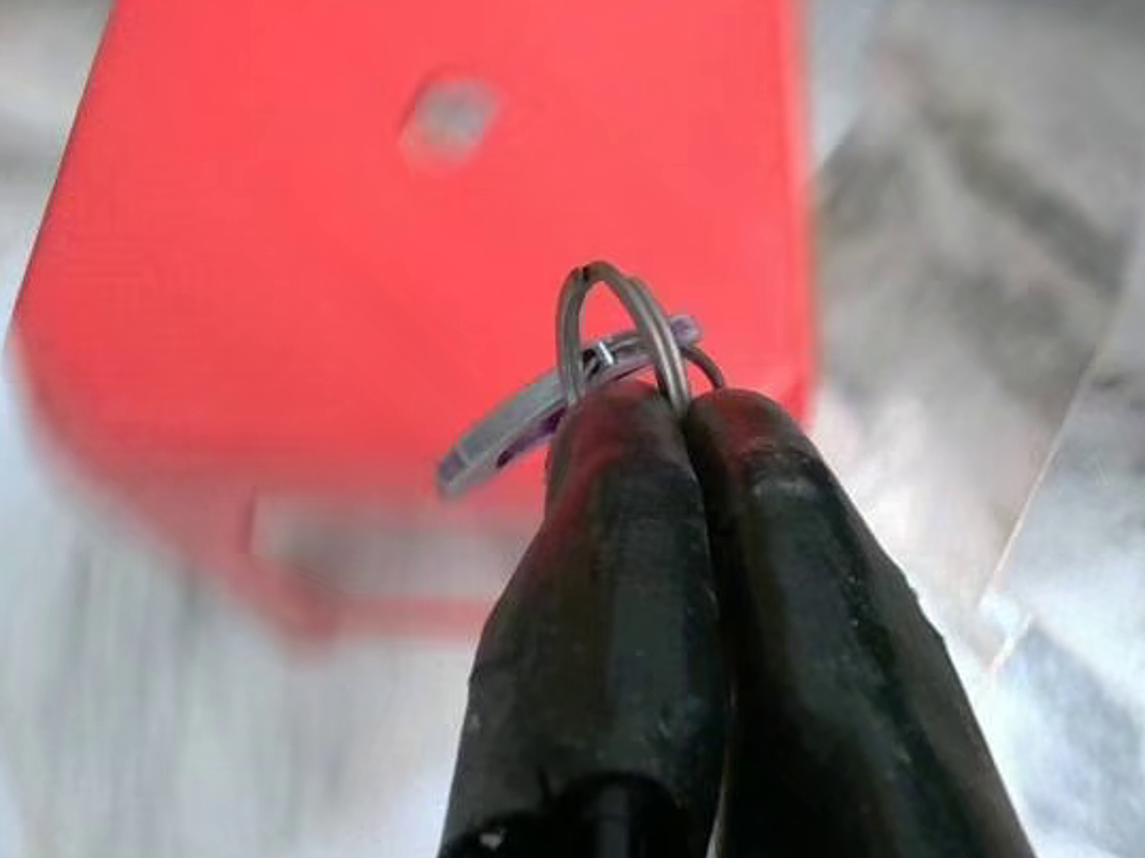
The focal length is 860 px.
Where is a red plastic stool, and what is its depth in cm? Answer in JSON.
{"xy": [386, 101], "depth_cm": 31.1}
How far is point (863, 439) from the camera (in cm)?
75.5
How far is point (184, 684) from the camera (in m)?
0.635
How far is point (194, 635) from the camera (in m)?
0.648
